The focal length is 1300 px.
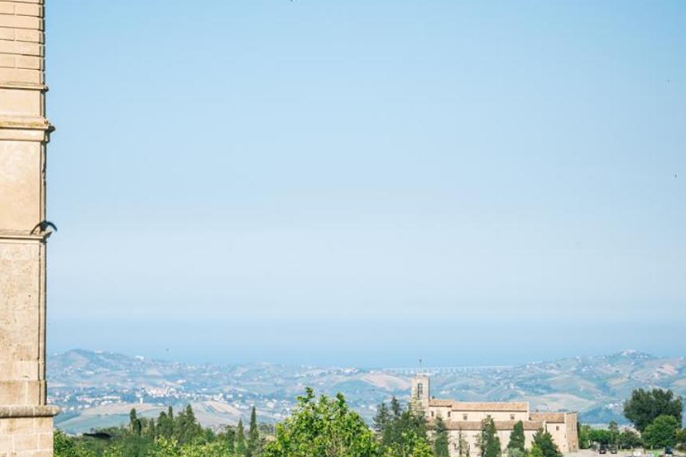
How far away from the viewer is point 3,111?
73.6 feet

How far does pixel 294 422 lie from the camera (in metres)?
59.8

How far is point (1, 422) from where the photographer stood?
2187 centimetres

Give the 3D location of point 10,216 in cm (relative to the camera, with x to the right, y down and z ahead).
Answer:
(-577, -20, 2231)

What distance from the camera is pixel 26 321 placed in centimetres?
2234

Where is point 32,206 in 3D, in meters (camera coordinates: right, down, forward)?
(-5.42, -0.38, 22.49)

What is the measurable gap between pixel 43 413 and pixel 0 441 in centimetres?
87

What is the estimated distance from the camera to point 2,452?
2181 cm

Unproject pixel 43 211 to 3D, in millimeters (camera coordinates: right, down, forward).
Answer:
(-5252, -302, 22617)

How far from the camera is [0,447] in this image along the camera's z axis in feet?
71.5

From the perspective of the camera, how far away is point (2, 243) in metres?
22.2

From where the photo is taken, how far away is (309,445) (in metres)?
59.4

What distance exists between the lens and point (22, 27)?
22718 millimetres
